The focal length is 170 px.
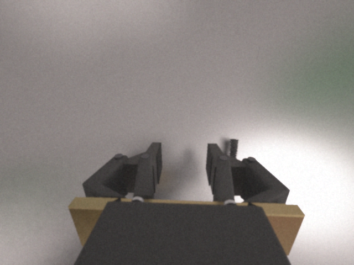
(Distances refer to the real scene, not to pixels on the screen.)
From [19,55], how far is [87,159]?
0.102 meters

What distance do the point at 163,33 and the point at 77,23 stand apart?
7.5 cm

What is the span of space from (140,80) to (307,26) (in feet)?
0.620

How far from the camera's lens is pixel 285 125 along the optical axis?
16.7 cm

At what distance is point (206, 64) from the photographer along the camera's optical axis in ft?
0.535

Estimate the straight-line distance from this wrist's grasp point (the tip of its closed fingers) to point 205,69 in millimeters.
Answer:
88

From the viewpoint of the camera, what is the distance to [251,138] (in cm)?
16.0

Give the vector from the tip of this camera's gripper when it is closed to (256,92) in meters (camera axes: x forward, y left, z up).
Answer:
(0.045, -0.073, 0.056)

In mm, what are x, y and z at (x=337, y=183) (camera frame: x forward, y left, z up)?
(167, -156, -50)

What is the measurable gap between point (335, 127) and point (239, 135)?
0.345ft

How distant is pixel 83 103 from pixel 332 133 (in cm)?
23.8

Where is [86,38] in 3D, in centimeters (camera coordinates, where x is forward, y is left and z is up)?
(15.0, 7.9, 8.2)

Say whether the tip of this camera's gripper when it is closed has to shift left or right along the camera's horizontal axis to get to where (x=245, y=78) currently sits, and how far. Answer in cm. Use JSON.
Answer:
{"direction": "right", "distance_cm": 6.1}

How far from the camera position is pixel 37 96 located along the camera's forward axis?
139 millimetres

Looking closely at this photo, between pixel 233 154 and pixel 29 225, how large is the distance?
6.52 inches

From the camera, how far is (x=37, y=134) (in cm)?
13.5

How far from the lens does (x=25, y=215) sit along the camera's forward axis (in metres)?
0.127

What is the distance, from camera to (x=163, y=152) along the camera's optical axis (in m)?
0.147

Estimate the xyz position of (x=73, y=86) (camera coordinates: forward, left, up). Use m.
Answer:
(0.143, 0.086, 0.038)

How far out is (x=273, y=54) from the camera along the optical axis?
17.5 cm

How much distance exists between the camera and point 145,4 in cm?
16.2
